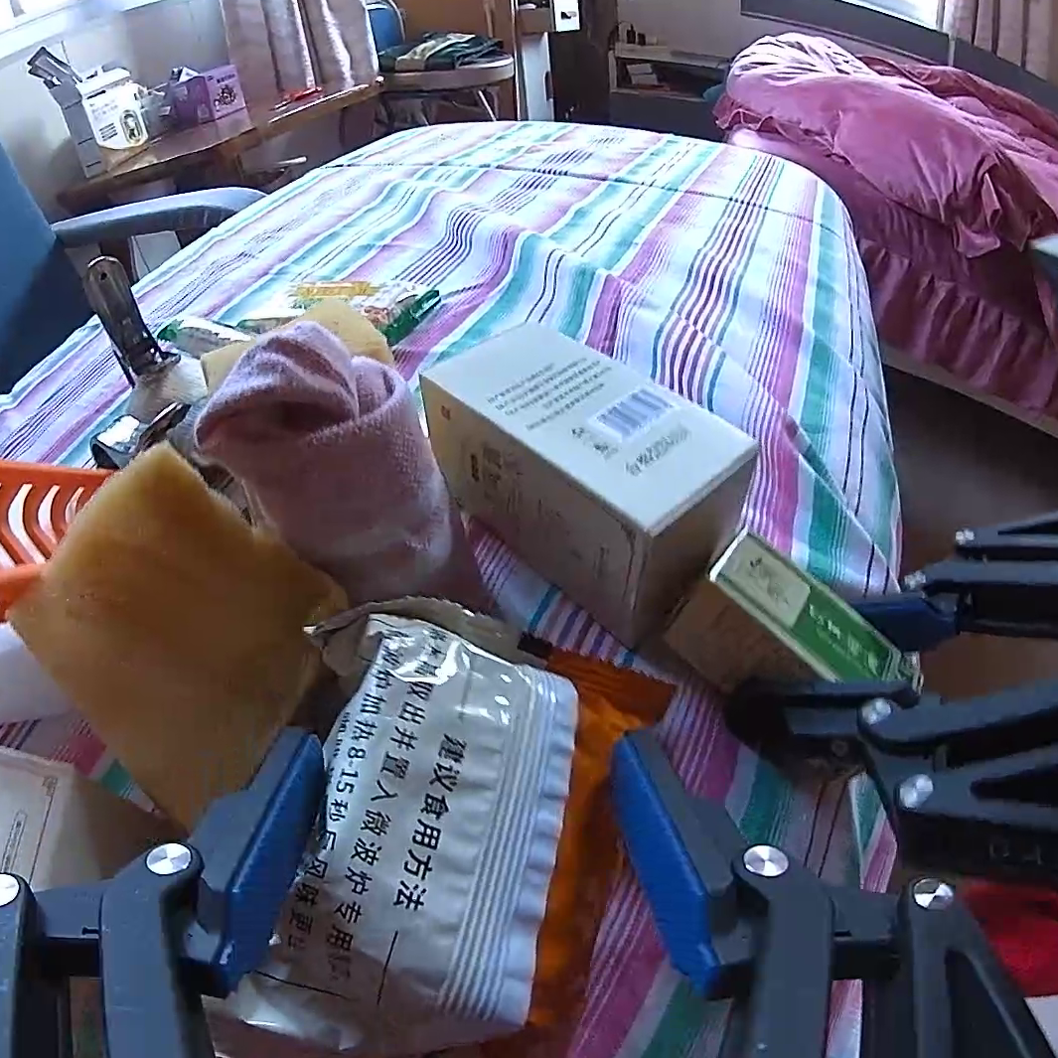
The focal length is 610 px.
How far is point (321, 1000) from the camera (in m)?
0.08
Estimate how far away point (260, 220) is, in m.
0.47
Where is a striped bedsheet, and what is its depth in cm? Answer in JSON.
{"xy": [679, 262], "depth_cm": 32.2}
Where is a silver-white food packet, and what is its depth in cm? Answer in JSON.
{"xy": [450, 878], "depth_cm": 9.5}
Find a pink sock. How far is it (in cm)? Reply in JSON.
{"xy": [331, 451], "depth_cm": 13.0}
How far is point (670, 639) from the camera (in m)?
0.17
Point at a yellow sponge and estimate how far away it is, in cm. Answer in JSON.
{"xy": [172, 620], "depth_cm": 13.2}
